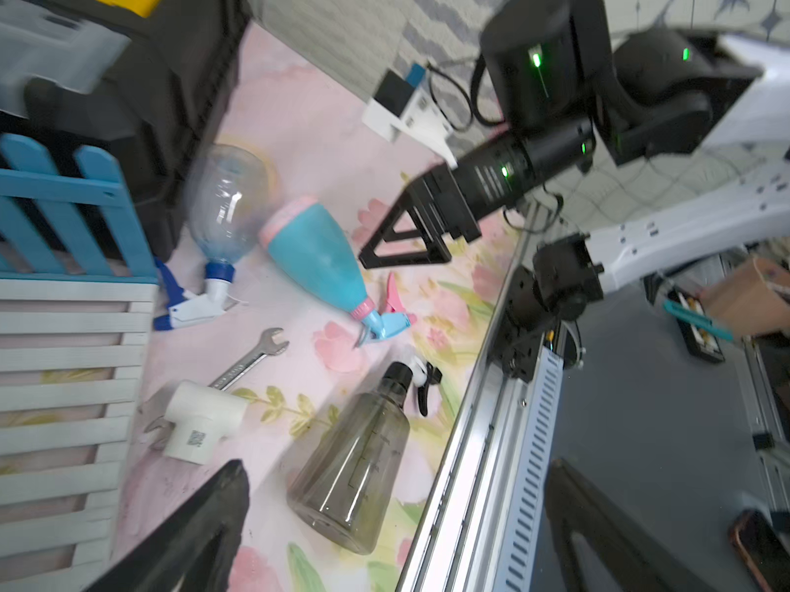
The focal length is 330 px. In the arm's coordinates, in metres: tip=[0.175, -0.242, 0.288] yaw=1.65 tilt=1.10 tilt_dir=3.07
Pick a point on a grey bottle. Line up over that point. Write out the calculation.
Grey bottle: at (338, 494)
Going straight down, the gripper lands at: (314, 515)
Gap right in the picture ≈ 0.016 m
Gap up in the picture ≈ 0.013 m
Picture right, in the arm's axes = (cos(yaw), sin(yaw)) = (cos(1.65), sin(1.65)) = (-0.079, 0.997)
Picture up, in the arm's axes = (-sin(yaw), cos(yaw)) = (-0.997, -0.079)
Move = gap right · picture right + gap up · picture up = 0.016 · (-0.079, 0.997) + 0.013 · (-0.997, -0.079) = (-0.014, 0.015) m
Goal = tip + move = (0.175, -0.242) + (-0.014, 0.015) = (0.161, -0.227) m
Distance to move = √((-0.014)² + 0.015²) = 0.021 m
Lined up before the move (within 0.02 m)? 0.021 ≥ 0.02, so no
